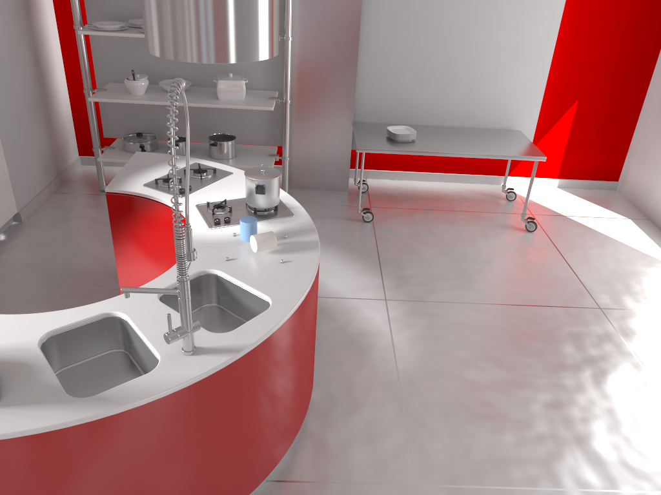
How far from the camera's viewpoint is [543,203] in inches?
218

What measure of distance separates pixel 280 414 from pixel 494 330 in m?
1.79

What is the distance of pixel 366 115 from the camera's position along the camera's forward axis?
5.24 m

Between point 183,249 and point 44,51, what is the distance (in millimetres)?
4067

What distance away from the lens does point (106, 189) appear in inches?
125

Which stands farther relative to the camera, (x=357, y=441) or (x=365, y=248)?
(x=365, y=248)

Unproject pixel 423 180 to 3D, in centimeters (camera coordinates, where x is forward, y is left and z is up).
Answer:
(586, -95, 68)

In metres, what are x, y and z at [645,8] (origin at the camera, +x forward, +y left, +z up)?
(5.09, -2.80, 2.13)

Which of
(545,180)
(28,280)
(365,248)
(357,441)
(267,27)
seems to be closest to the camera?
(267,27)

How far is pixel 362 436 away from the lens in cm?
286

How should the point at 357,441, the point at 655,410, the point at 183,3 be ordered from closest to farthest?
the point at 183,3 < the point at 357,441 < the point at 655,410

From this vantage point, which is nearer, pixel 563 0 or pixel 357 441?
pixel 357 441

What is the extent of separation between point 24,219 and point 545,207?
4607mm

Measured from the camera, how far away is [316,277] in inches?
101

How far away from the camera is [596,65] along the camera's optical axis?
533cm

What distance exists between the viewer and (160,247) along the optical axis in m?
3.26

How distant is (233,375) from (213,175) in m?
1.67

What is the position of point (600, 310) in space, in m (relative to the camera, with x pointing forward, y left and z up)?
(3.96, -1.87, -0.44)

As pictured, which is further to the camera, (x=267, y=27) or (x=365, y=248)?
(x=365, y=248)

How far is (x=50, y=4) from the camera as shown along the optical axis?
4987 mm

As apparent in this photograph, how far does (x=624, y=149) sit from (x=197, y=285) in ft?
16.2

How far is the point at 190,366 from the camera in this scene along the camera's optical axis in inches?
76.7

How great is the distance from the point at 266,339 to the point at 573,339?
7.74 feet
